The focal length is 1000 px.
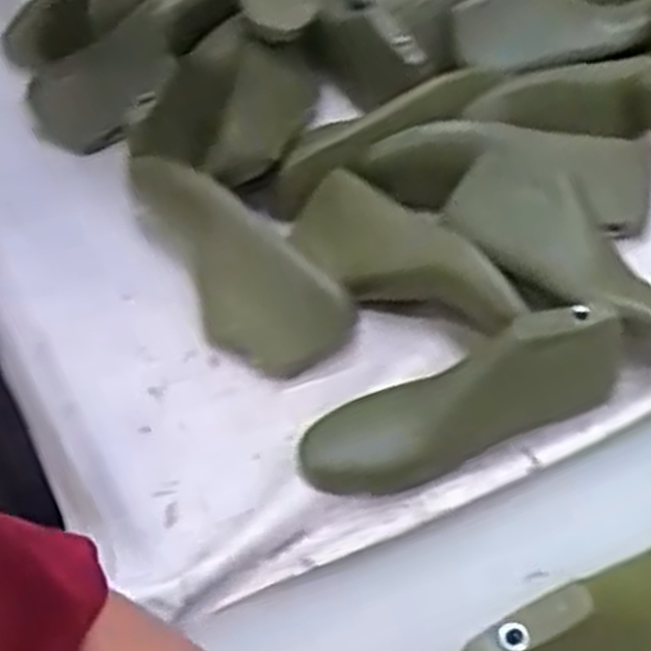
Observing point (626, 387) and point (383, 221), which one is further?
point (383, 221)

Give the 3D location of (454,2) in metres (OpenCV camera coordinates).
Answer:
(0.119, -0.290, 0.945)

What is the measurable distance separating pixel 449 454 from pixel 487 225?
0.748 feet

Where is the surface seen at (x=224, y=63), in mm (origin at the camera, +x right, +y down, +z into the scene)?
(-89, -232, 946)

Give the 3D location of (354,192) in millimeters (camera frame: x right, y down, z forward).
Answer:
(24, -103, 806)

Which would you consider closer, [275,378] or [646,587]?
[646,587]

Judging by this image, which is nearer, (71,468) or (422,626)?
(422,626)

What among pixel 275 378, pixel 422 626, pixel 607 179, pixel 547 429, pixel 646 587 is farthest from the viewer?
pixel 607 179

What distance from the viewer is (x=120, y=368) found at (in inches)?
30.76

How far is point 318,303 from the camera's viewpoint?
2.473ft

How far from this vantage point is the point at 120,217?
3.007 ft

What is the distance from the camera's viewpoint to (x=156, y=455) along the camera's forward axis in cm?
72.1

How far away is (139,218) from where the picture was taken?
2.915 feet

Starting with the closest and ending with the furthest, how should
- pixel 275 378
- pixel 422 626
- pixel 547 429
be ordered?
pixel 422 626, pixel 547 429, pixel 275 378

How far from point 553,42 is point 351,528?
0.546m

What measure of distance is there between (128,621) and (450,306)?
446 millimetres

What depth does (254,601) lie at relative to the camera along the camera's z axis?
634mm

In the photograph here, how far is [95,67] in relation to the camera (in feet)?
2.967

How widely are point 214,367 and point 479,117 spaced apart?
307mm

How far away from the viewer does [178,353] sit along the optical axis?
2.562 ft

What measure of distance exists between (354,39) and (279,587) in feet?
1.658

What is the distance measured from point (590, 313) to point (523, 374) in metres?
0.064

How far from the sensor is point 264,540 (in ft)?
2.155
